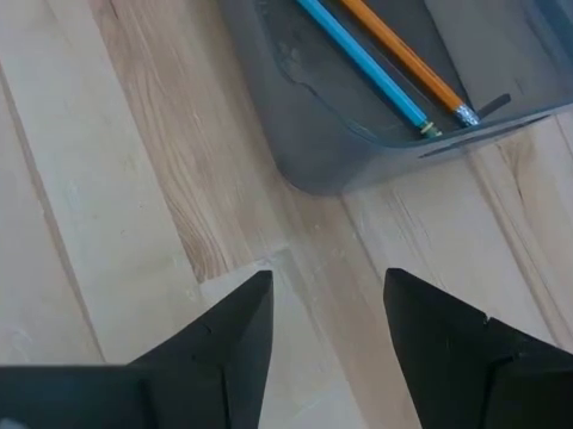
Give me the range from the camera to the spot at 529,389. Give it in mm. roughly 52mm
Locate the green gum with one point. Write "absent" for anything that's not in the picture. absent
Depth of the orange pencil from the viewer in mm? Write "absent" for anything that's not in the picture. roughly 216mm
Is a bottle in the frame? no
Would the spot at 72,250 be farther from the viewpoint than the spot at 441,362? yes
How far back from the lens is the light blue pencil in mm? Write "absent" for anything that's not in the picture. roughly 210mm
